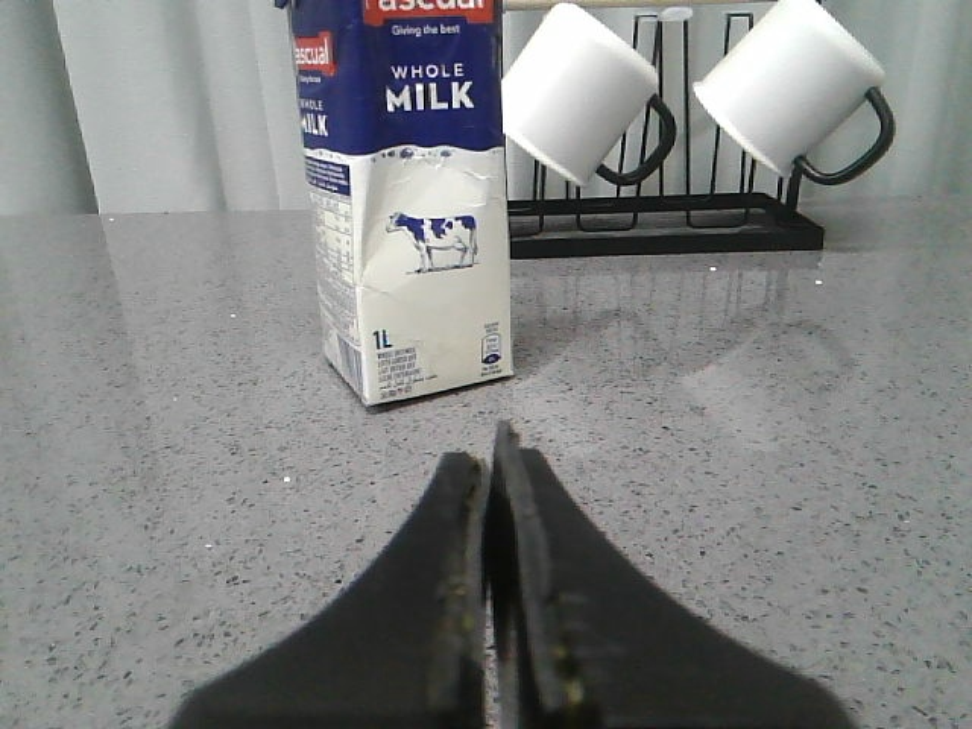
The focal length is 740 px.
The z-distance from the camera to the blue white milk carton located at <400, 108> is 293 mm.
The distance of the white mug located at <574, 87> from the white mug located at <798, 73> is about 138 mm.
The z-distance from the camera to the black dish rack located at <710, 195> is 646 mm.
